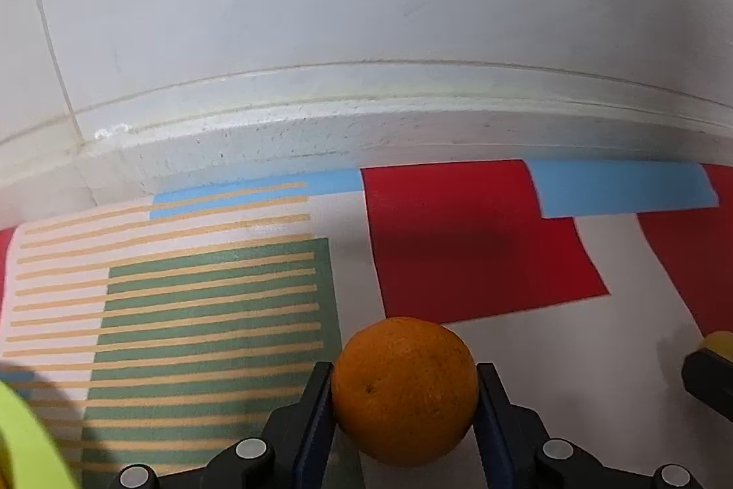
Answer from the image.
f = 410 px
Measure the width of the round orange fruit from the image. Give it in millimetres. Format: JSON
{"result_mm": 39}

